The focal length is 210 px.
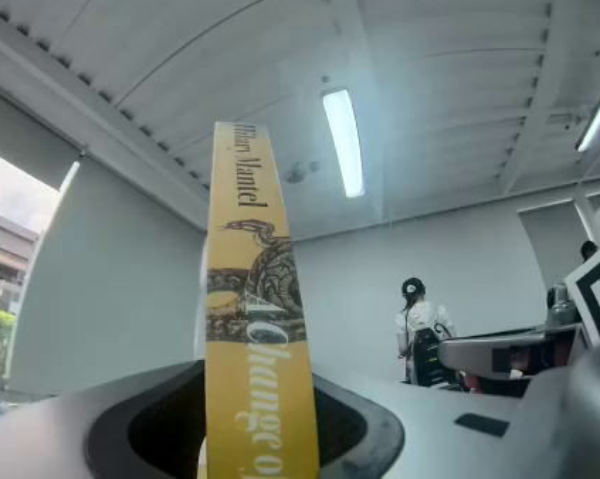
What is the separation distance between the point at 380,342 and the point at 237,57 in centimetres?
326.6

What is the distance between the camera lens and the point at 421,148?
86.63 inches

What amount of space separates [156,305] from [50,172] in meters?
1.54

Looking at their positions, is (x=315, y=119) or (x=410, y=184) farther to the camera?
(x=410, y=184)

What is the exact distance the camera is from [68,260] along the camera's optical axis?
3.231ft

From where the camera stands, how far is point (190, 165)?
82.79 inches

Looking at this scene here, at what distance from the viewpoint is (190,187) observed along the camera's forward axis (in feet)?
7.14

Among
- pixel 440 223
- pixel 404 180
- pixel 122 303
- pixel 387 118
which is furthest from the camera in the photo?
pixel 440 223

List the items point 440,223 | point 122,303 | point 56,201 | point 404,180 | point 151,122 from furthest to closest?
point 440,223 → point 404,180 → point 151,122 → point 122,303 → point 56,201

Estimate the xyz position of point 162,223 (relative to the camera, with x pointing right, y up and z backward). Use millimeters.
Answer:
(-1484, 200, -2016)

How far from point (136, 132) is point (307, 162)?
175.9cm

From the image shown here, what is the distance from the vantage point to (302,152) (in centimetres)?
217.6

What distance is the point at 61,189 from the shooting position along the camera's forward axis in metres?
0.99

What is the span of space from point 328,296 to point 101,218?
2870mm

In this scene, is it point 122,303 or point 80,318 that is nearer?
point 80,318

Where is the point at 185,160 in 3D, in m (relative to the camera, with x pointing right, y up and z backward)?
(-1.205, 0.887, -2.032)

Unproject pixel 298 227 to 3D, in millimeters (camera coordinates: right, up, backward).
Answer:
(-19, 195, -3489)

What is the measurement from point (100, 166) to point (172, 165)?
74.3 cm

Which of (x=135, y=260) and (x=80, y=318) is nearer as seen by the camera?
(x=80, y=318)

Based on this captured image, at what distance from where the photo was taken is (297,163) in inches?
77.62

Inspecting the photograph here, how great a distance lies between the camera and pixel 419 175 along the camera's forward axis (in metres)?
2.57

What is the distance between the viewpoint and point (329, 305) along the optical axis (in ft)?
9.73

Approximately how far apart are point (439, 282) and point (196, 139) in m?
3.32
